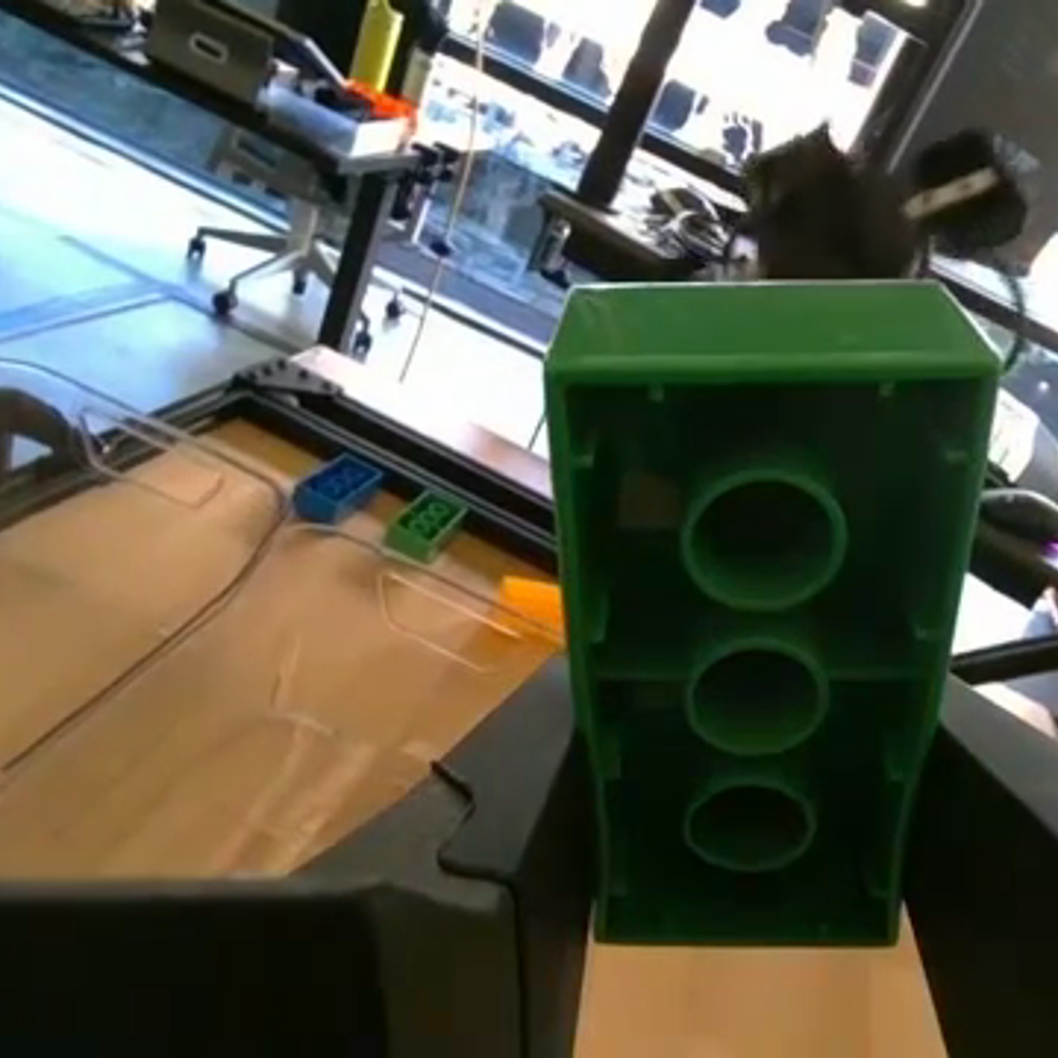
Locate a held green block and estimate the distance from the camera (m). (768, 603), 0.075 m
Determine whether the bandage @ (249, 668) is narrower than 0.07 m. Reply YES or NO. I can't find the bandage in this picture.
